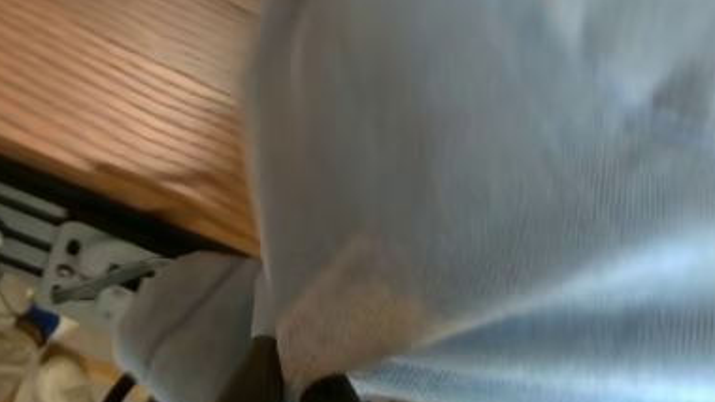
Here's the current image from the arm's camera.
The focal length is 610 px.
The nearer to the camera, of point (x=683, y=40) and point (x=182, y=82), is point (x=683, y=40).
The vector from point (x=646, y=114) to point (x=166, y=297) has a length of 22.6 centimetres.
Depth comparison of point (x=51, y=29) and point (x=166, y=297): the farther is point (x=166, y=297).
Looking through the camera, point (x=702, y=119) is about 23.7 centimetres away.
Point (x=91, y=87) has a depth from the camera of 26.5 centimetres.
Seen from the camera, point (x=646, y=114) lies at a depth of 23.3 centimetres.
